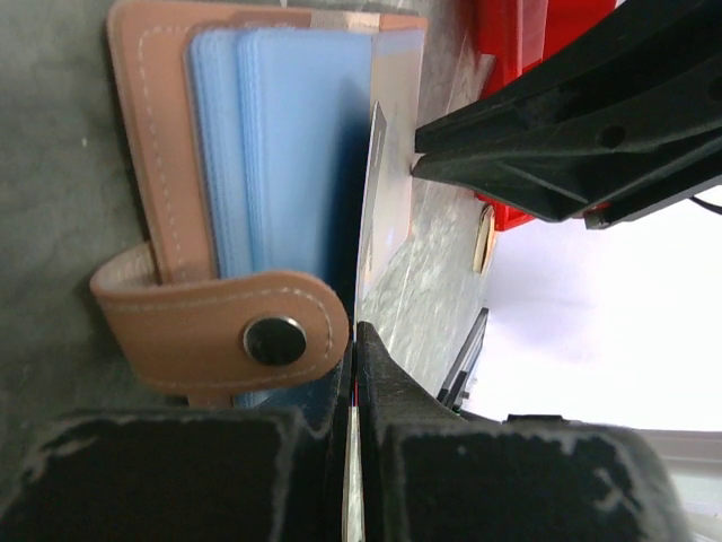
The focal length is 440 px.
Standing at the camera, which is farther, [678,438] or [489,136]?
[678,438]

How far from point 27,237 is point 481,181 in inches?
6.57

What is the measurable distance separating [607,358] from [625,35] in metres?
0.683

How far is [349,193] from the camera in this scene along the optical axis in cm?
13.5

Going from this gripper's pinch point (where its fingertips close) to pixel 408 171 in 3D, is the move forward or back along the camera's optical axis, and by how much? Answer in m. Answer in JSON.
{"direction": "forward", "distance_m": 0.050}

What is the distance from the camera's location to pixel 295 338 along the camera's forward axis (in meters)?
0.077

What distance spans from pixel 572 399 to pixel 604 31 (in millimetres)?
737

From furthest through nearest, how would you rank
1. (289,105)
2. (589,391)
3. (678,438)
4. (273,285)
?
1. (589,391)
2. (678,438)
3. (289,105)
4. (273,285)

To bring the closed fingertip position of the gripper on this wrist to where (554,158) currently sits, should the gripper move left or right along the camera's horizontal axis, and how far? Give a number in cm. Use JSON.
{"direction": "right", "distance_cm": 7.5}

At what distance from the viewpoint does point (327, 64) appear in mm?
108

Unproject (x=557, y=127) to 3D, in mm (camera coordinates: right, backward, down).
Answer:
(72, -161, -54)

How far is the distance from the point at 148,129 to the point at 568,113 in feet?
0.523

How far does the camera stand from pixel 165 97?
3.03 inches

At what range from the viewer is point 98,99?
73 mm

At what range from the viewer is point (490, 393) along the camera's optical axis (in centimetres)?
84.4

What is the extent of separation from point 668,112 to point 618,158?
0.028 metres

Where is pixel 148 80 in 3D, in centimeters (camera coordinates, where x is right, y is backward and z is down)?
(-3.6, -7.4, -3.3)

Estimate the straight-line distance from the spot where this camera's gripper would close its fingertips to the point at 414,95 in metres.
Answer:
0.100

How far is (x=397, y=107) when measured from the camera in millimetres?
165

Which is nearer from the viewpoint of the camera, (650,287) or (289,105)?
(289,105)

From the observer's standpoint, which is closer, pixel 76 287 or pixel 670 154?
pixel 76 287

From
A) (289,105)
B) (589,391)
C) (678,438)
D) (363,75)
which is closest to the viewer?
(289,105)

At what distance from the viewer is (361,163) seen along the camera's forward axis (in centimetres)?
14.0

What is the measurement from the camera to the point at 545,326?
75.3 cm

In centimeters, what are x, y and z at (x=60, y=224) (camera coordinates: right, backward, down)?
(-4.9, -7.2, -0.8)

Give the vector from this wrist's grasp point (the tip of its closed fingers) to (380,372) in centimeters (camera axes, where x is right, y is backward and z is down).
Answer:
(0.3, 5.2, 0.3)

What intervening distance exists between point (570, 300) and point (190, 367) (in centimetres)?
74.4
